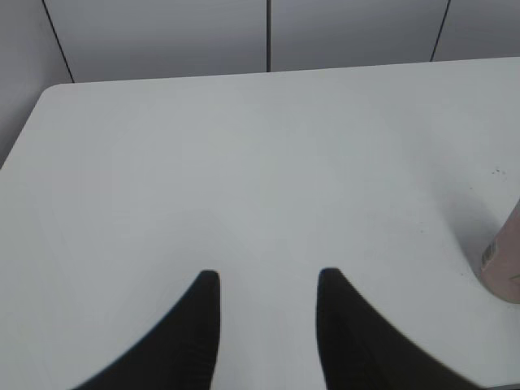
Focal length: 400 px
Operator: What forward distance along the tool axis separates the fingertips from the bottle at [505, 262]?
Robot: 22.1 centimetres
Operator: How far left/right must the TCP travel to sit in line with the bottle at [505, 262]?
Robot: right: 22.1 centimetres
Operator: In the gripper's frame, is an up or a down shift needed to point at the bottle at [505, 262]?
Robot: down
